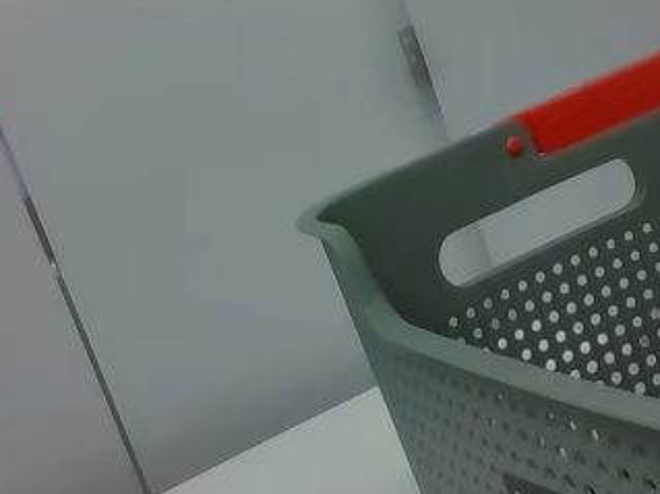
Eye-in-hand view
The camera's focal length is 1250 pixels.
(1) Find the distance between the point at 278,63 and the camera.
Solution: 88 centimetres.
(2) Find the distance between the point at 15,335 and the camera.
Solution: 86 centimetres.
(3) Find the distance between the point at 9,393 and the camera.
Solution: 86 centimetres.
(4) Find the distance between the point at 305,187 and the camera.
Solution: 90 centimetres.
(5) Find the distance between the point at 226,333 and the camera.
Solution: 90 centimetres.
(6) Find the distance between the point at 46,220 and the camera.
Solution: 85 centimetres.
